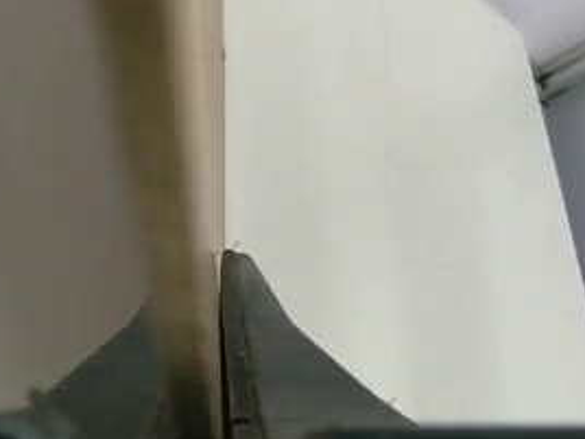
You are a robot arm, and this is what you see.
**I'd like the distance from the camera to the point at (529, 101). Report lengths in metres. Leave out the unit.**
0.755

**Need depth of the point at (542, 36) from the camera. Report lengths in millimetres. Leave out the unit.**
829

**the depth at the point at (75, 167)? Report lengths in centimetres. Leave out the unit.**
32.4

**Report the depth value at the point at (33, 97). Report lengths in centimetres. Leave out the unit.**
32.2

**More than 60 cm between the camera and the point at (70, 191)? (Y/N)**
N

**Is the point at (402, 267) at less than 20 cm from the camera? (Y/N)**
N

